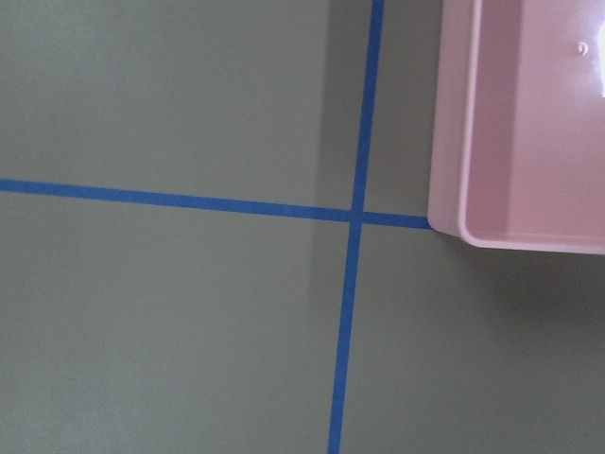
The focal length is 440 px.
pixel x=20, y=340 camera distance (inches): 14.3
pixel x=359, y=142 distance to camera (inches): 14.3
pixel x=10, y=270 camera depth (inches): 14.3
